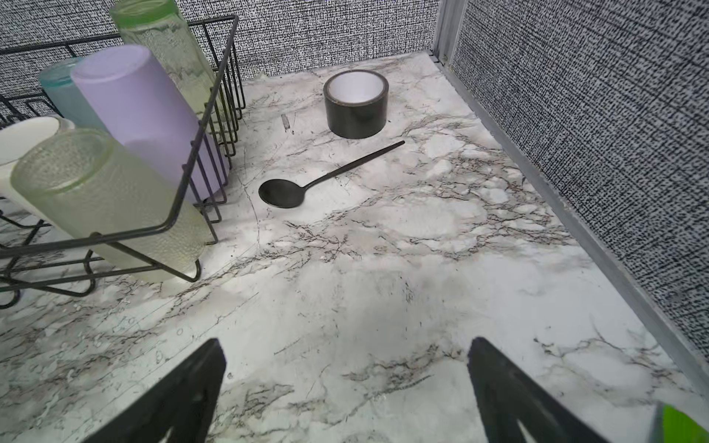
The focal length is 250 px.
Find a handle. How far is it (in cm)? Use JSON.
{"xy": [372, 155], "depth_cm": 33.6}
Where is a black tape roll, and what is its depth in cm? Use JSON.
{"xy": [353, 122], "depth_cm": 34.2}
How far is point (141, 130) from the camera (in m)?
0.216
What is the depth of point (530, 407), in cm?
6.5
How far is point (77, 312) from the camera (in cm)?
24.7
